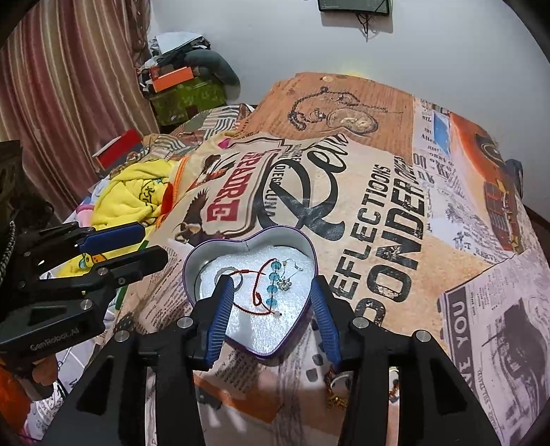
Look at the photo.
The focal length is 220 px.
the point at <346, 210> z-depth (cm) = 20.8
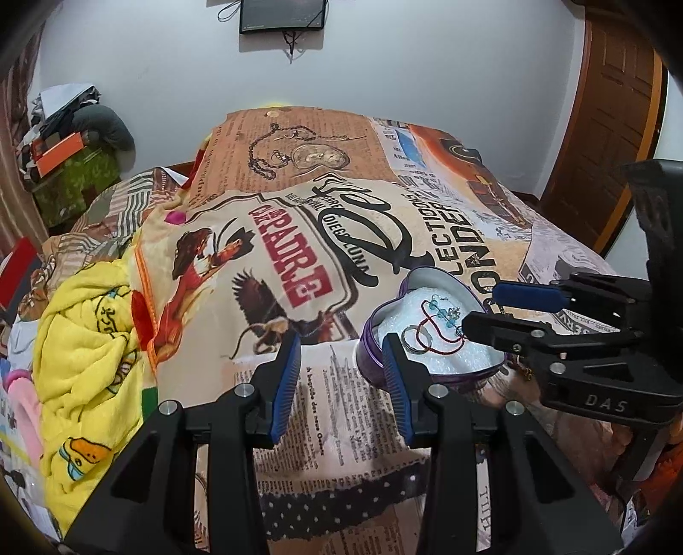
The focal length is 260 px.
the point at <313, 71> z-depth (cm) = 102.5
